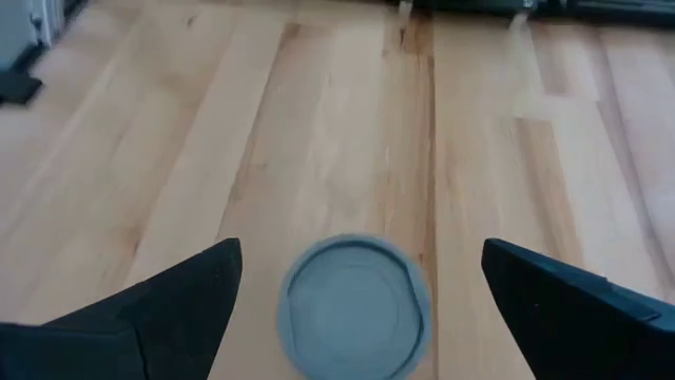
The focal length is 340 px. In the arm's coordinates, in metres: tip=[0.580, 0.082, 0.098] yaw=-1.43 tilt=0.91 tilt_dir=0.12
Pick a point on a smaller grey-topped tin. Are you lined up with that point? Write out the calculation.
Smaller grey-topped tin: at (354, 302)
Where the gripper would land if it went straight down: (356, 290)
Error right in the picture ≈ -0.001 m
Error up in the picture ≈ -0.005 m
Picture right, in the arm's axes = (cos(yaw), sin(yaw)) = (cos(-1.43), sin(-1.43)) = (0.140, -0.990)
Picture up, in the arm's axes = (-sin(yaw), cos(yaw)) = (0.990, 0.140)
Move = error right × picture right + error up × picture up = -0.001 × (0.140, -0.990) + (-0.005) × (0.990, 0.140) = (-0.005, 0.000) m
New position = tip + move = (0.580, 0.082) + (-0.005, 0.000) = (0.575, 0.082) m
Length of the move = √((-0.005)² + 0.000²) = 0.005 m
Lined up (within 0.02 m)? 0.005 < 0.02, so yes
